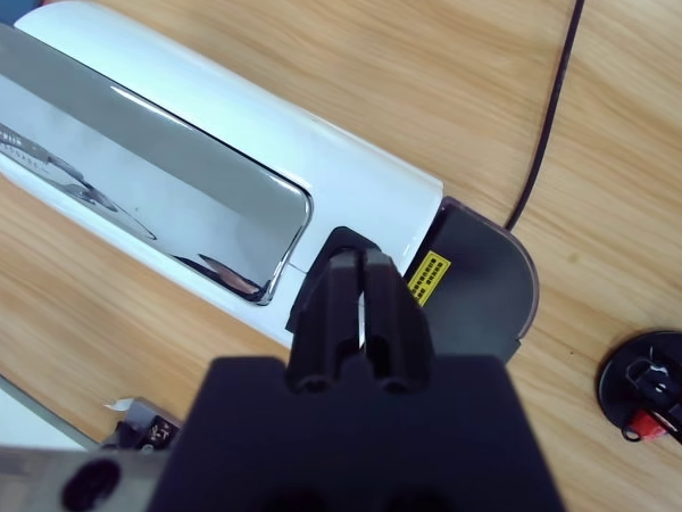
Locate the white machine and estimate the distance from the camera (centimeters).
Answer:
(211,182), 12.5 centimeters

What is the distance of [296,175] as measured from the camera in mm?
125

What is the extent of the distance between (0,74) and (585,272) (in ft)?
1.341

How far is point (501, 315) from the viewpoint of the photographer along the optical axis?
0.163m

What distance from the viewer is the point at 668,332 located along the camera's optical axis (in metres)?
0.289

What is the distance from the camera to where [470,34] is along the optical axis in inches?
11.69

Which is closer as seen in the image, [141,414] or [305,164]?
[305,164]

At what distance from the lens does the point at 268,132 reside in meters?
0.130

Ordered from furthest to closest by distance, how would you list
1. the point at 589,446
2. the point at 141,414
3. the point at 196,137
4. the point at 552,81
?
1. the point at 141,414
2. the point at 589,446
3. the point at 552,81
4. the point at 196,137

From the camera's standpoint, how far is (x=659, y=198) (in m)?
0.283

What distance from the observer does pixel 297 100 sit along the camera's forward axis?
335mm

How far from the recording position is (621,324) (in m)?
0.304

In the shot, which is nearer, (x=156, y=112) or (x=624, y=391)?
(x=156, y=112)

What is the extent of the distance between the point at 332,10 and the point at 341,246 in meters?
0.293

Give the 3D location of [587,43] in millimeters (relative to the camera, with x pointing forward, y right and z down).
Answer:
(279, 205, -178)

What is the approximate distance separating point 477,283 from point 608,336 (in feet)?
0.807

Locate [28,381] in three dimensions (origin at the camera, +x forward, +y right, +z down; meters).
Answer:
(0.461, -0.429, 0.172)

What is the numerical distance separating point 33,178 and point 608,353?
0.441 m
